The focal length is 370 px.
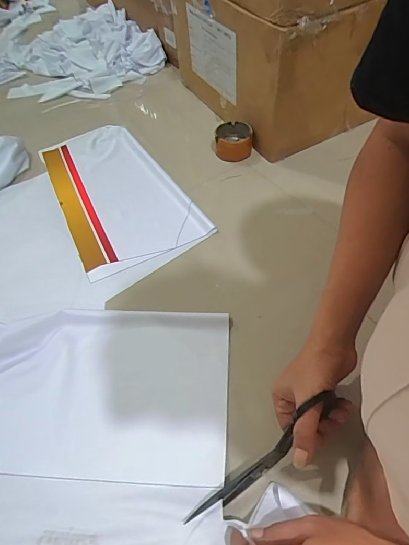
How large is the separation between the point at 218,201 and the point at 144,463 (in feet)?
1.524

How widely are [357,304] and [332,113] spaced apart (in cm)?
50.9

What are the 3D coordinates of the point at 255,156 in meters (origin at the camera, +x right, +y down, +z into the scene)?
(0.110, -0.250, 0.797)

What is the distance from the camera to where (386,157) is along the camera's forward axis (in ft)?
1.293

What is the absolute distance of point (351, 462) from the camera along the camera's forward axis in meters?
0.443

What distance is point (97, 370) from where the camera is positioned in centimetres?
53.3

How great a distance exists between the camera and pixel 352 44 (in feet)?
2.161

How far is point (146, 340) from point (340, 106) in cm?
60.8

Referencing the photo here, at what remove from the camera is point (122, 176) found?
0.764m

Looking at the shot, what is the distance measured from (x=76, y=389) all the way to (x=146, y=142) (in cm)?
75.4

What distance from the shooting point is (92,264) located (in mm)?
640

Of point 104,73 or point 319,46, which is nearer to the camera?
point 319,46

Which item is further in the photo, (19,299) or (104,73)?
(104,73)

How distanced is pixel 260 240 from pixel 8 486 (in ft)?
1.659

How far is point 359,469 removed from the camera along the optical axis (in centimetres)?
41.8

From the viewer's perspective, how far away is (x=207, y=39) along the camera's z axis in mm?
782

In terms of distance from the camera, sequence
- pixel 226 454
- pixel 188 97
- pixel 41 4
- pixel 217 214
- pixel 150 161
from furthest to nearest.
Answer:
1. pixel 41 4
2. pixel 188 97
3. pixel 150 161
4. pixel 217 214
5. pixel 226 454

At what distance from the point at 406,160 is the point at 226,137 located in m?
0.481

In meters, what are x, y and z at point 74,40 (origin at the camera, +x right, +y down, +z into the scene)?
(-0.385, -0.689, 1.092)

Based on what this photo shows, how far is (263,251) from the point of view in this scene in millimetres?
641

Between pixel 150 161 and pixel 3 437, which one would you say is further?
pixel 150 161

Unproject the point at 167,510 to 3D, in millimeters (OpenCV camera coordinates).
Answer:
(-42, 272, 421)

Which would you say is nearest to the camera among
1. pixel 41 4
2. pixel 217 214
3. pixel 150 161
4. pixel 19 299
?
pixel 19 299
